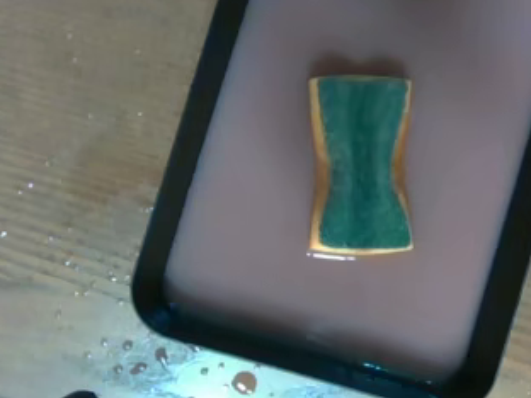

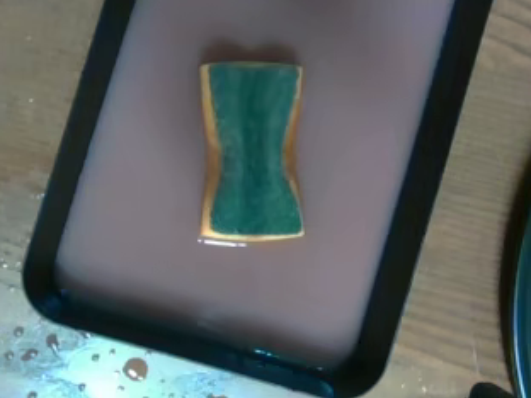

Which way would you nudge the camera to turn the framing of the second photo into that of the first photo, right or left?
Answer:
left
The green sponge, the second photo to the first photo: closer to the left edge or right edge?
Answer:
right edge
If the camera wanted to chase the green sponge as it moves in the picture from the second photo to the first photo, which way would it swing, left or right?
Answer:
right
